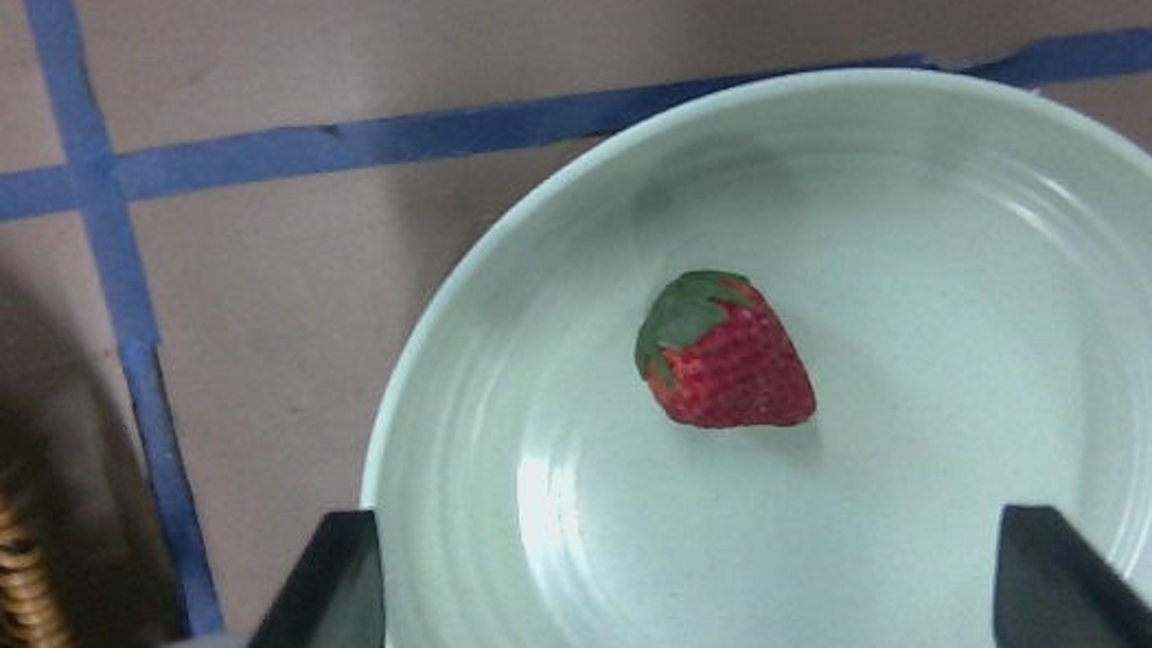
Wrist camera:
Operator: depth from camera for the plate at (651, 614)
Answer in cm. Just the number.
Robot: 23.9
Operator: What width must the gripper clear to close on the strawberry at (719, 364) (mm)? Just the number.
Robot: 29
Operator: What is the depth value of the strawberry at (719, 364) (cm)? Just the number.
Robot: 19.8
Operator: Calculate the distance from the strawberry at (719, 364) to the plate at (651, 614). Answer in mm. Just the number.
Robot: 75
